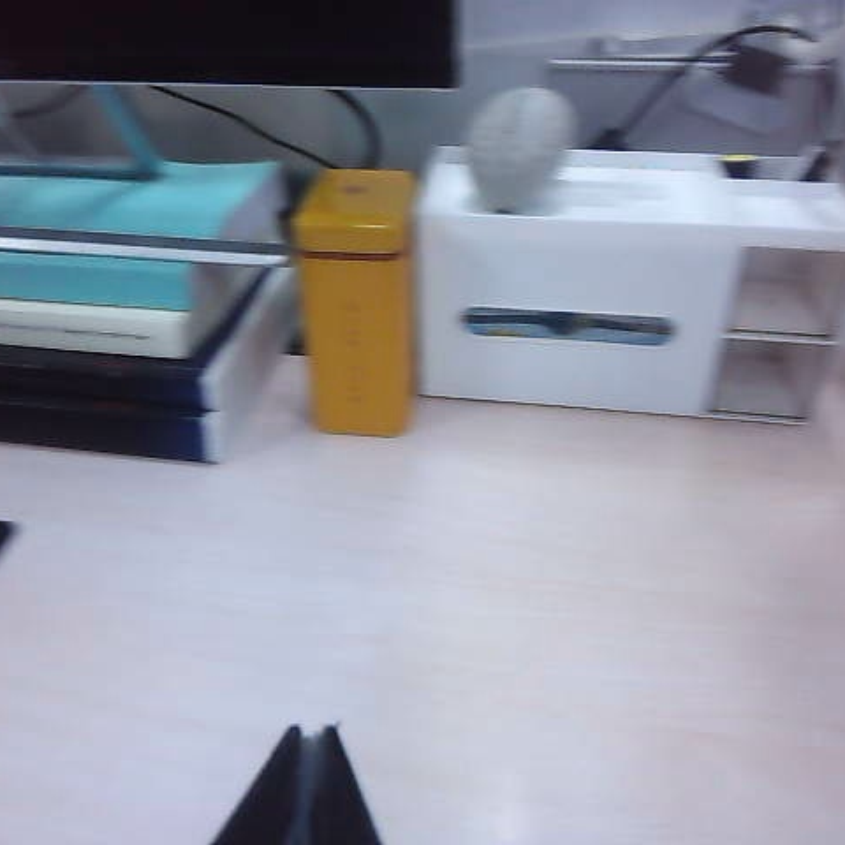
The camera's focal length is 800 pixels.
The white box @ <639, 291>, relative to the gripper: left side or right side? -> right
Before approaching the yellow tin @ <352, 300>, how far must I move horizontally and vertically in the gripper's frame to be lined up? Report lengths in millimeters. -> left: 15, down: 88
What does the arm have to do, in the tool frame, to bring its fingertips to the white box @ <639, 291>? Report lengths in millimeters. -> right: 142, down: 89, forward: 355
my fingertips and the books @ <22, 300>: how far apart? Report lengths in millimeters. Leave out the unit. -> 447
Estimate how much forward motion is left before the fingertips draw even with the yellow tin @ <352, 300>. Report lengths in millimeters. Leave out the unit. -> 337
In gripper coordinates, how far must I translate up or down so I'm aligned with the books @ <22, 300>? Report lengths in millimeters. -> down: 107
